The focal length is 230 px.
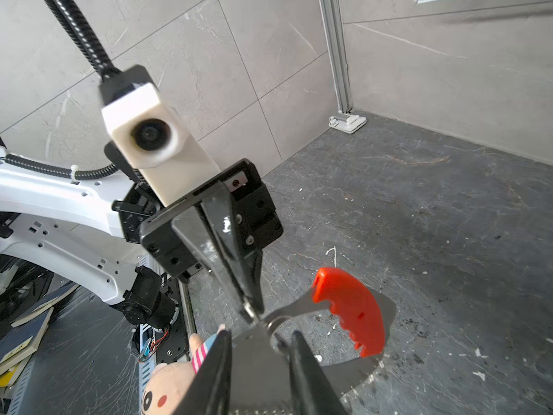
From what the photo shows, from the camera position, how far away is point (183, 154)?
0.16 meters

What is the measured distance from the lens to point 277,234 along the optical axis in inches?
8.07

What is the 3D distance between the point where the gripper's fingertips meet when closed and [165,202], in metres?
0.12

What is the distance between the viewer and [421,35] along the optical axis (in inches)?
20.97

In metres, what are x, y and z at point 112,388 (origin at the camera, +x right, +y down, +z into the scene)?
(-0.343, 0.354, 0.458)

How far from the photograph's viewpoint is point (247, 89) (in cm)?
68.3

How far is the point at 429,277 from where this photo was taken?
39.4 centimetres

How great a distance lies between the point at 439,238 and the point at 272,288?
31.6cm

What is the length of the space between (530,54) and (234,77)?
59.4 cm

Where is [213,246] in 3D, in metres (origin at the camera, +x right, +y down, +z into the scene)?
(-0.039, 0.022, 0.140)

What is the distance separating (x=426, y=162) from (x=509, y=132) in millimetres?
139

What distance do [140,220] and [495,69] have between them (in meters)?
0.64

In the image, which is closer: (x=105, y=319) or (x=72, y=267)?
(x=72, y=267)

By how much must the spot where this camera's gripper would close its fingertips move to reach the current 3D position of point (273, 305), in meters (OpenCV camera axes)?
(0.000, 0.129, 0.362)

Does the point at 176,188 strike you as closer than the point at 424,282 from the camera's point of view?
Yes

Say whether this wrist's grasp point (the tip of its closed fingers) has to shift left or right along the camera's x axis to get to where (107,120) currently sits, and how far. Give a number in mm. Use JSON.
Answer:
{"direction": "left", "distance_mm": 77}

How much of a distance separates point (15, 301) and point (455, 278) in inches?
59.09

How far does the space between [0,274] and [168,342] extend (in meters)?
1.09

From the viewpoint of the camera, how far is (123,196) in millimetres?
269

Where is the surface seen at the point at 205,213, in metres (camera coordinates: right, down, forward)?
(-0.050, 0.004, 0.157)

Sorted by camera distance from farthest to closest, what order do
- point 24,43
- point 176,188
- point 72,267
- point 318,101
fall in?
point 318,101 → point 24,43 → point 72,267 → point 176,188

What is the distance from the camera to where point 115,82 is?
0.395ft

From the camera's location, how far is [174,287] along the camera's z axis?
568 millimetres

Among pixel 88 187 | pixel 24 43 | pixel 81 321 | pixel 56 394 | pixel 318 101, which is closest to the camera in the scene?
pixel 88 187

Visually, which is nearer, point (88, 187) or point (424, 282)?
point (88, 187)

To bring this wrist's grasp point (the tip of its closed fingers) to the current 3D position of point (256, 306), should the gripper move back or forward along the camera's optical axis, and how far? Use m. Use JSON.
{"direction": "forward", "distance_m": 0.028}

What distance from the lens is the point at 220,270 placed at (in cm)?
13.1
